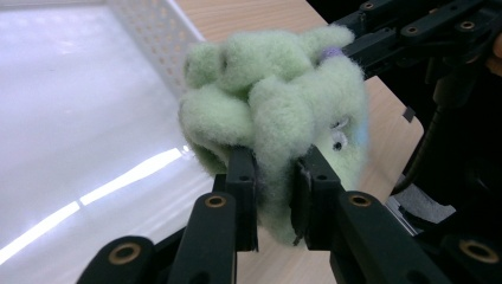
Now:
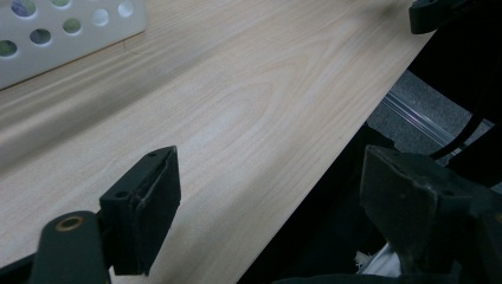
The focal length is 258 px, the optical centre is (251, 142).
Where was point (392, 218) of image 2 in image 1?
on the gripper
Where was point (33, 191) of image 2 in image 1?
out of view
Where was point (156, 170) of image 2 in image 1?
on the gripper
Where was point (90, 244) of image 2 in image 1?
on the gripper
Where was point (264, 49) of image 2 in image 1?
hidden
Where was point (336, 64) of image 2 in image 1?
hidden
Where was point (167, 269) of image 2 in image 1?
out of view
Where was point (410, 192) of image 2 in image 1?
on the gripper
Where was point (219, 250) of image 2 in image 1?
out of view
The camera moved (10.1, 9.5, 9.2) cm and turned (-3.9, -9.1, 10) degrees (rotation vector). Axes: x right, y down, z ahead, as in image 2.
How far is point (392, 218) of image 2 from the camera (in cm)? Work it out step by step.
Match in image 1: it moves with the camera, so can't triangulate
Depth ~ 7.7 cm
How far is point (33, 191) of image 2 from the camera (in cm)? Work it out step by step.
Match in image 1: out of view, so can't triangulate
Depth ~ 11.1 cm
